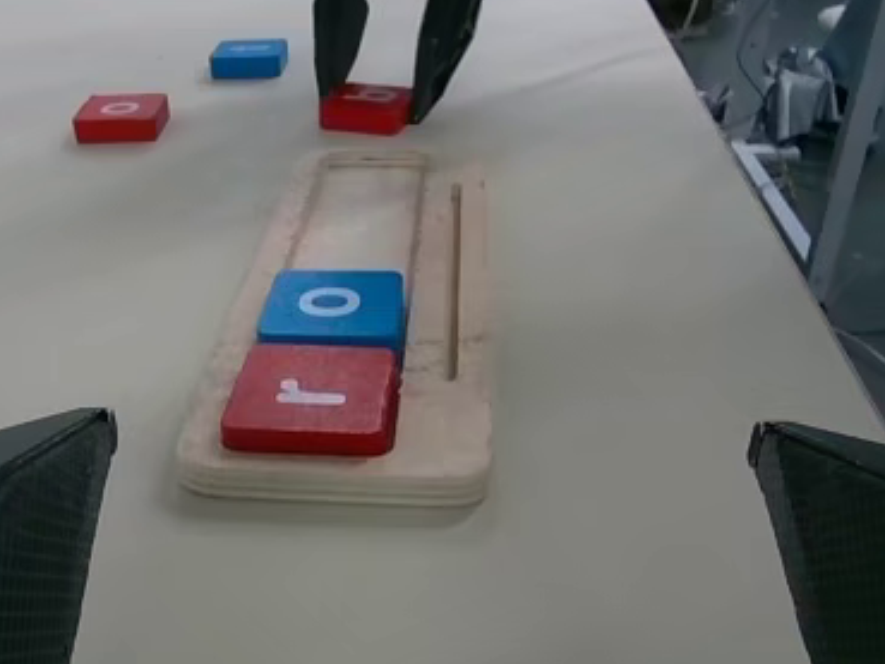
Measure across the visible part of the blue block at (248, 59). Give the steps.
Physical size ≈ 3.3 cm
Edge pixels: (209, 59), (286, 59)
Size in pixels = 286 − 209 = 77 px
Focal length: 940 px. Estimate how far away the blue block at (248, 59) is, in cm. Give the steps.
Distance = focal length × physical size / size in pixels = 940 × 3.3 / 77 = 40.3 cm
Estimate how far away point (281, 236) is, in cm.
26.3
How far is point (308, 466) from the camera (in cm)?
17.9
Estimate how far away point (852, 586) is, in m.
0.083
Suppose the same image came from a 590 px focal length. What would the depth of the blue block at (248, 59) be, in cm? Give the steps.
Distance = focal length × physical size / size in pixels = 590 × 3.3 / 77 = 25.3 cm
